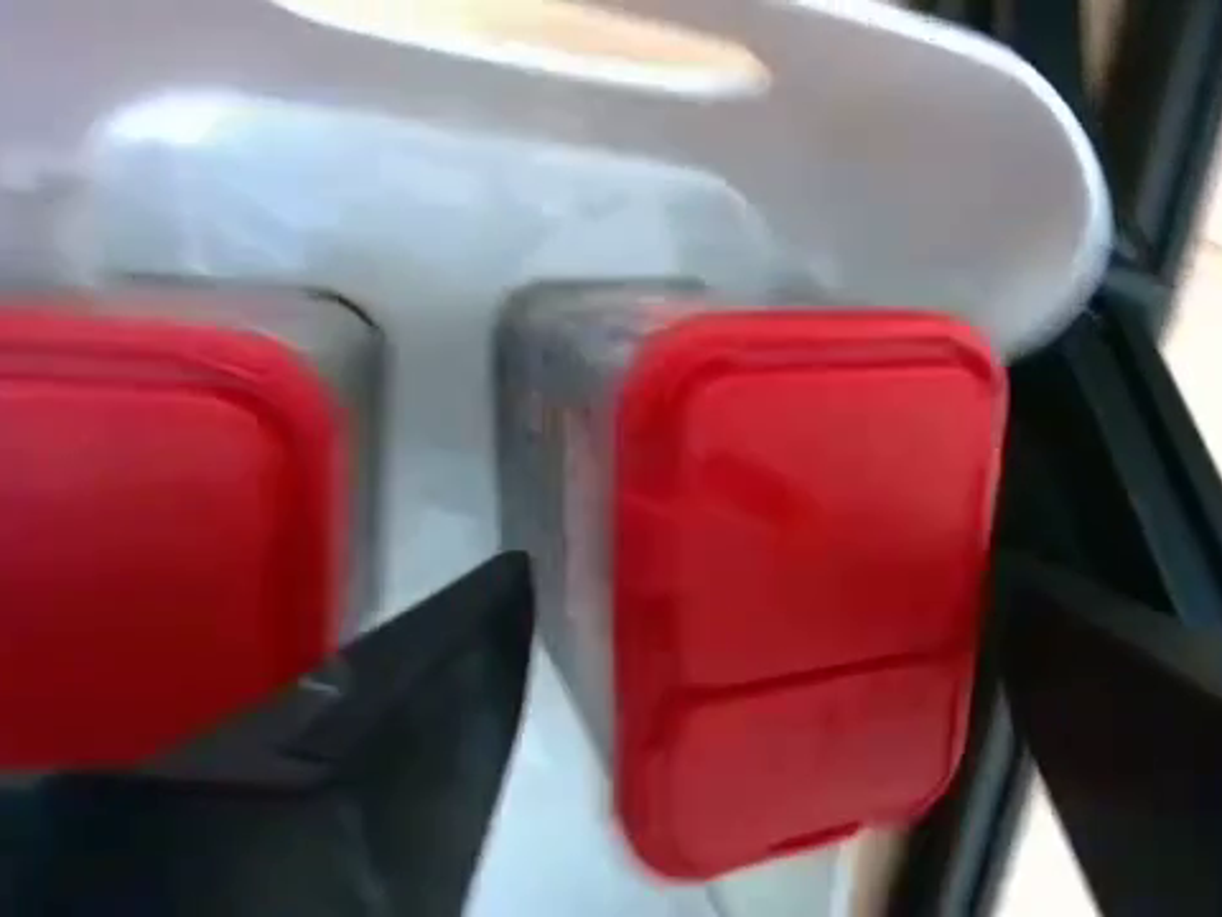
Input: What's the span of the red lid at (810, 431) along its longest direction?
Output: 2.5 inches or so.
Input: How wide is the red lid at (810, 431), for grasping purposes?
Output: I'd put it at 1.7 inches.
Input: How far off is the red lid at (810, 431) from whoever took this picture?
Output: Close to 3.6 inches.
